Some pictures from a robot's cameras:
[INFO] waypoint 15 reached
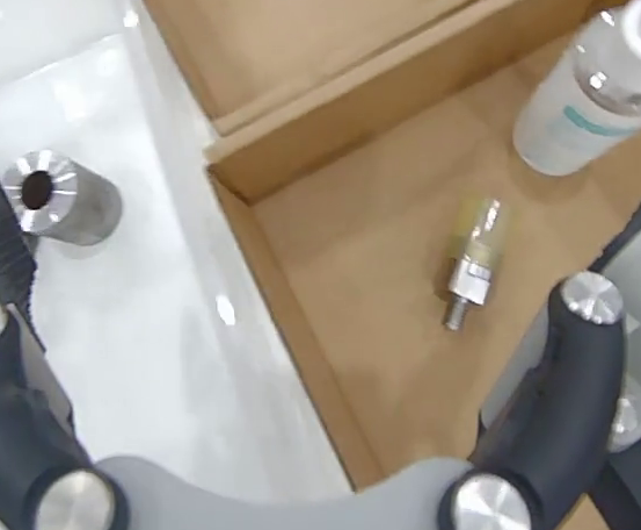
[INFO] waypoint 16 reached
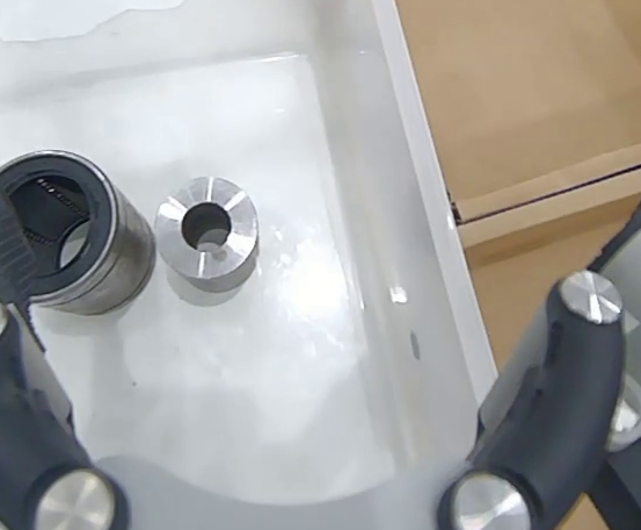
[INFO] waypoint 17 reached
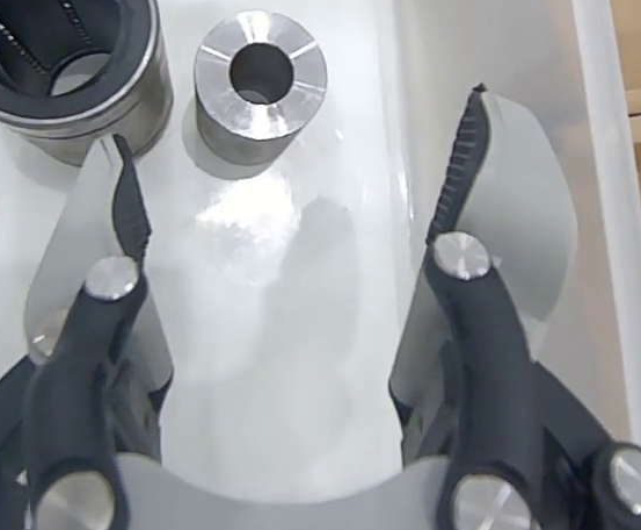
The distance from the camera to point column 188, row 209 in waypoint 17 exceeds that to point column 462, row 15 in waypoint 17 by 0.029 m.
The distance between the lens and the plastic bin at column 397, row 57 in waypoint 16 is 0.172 m.
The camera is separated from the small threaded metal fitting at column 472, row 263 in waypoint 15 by 0.253 m.
